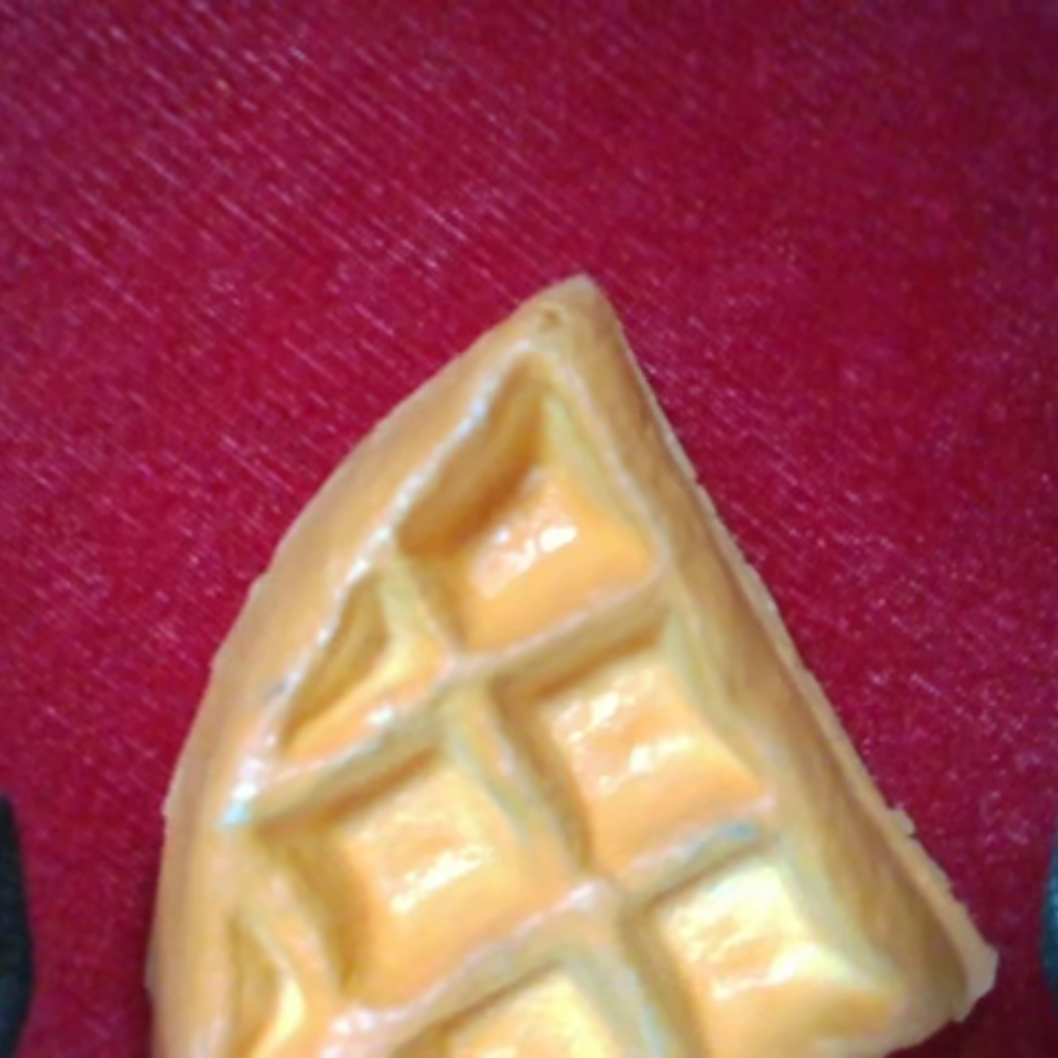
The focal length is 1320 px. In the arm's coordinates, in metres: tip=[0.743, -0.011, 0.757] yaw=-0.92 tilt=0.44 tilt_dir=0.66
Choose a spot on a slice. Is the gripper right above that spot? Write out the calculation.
Slice: at (521, 792)
Where the gripper would land: (541, 877)
Offset right in the image ≈ -0.001 m
Offset up in the image ≈ 0.008 m
Image right, in the arm's axes = (cos(yaw), sin(yaw)) = (cos(-0.92), sin(-0.92)) = (0.606, -0.796)
Image up, in the arm's axes = (-sin(yaw), cos(yaw)) = (0.796, 0.606)
Move = offset right × image right + offset up × image up = -0.001 × (0.606, -0.796) + 0.008 × (0.796, 0.606) = (0.006, 0.006) m
New position = tip + move = (0.743, -0.011) + (0.006, 0.006) = (0.749, -0.005) m
Length of the move = √(0.006² + 0.006²) = 0.008 m
Lined up (within 0.02 m)? 0.008 < 0.02, so yes
